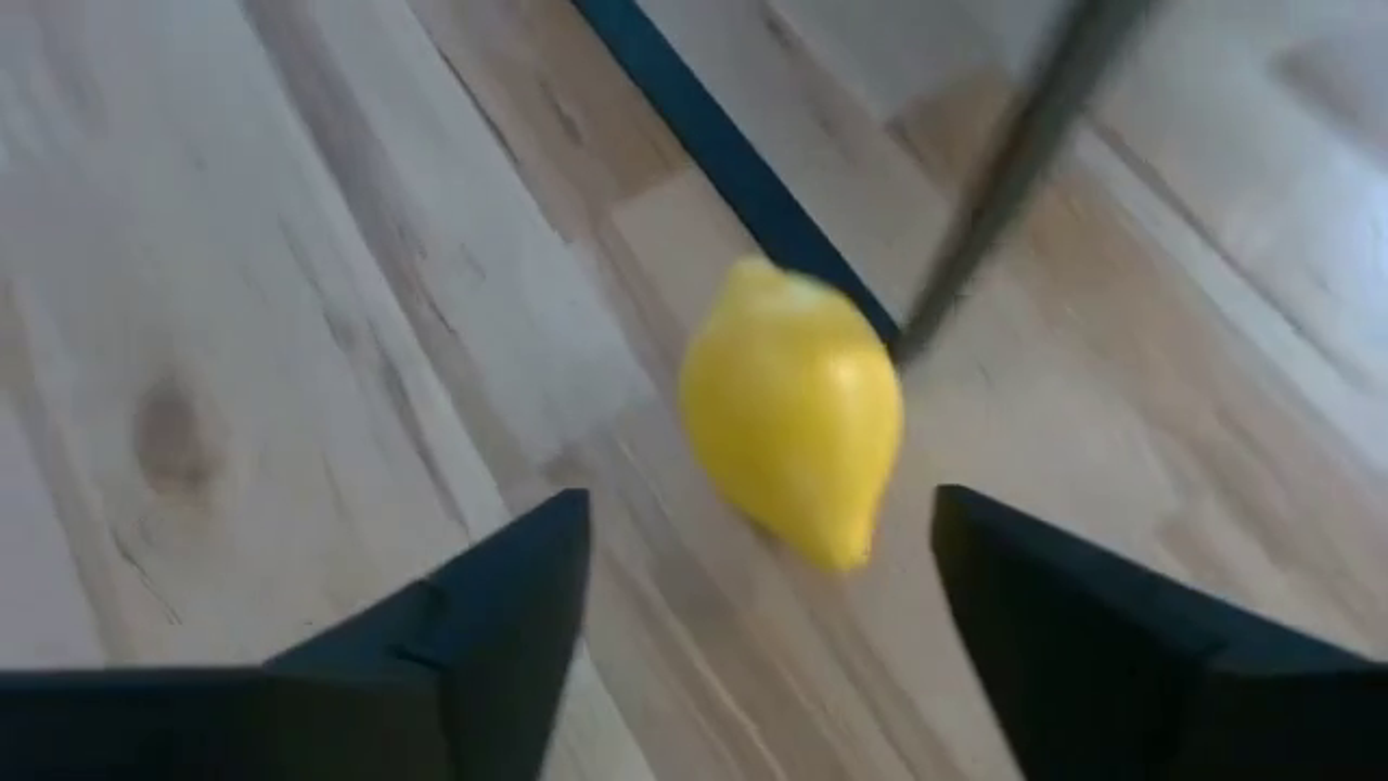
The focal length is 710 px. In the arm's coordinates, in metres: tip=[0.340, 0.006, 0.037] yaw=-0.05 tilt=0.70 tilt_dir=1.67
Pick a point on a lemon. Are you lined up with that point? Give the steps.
Lemon: pixel (797, 413)
Spot straight below the gripper: (780, 528)
Offset right in the image ≈ 0.004 m
Offset up in the image ≈ 0.019 m
Image right, in the arm's axes = (cos(yaw), sin(yaw)) = (cos(-0.05), sin(-0.05)) = (0.999, -0.050)
Image up, in the arm's axes = (-sin(yaw), cos(yaw)) = (0.050, 0.999)
Move = offset right × image right + offset up × image up = 0.004 × (0.999, -0.050) + 0.019 × (0.050, 0.999) = (0.005, 0.019) m
Target = tip + move = (0.340, 0.006) + (0.005, 0.019) = (0.345, 0.025) m
Distance to move = √(0.005² + 0.019²) = 0.01965 m
Lined up (within 0.02 m)? 0.01965 < 0.02, so yes
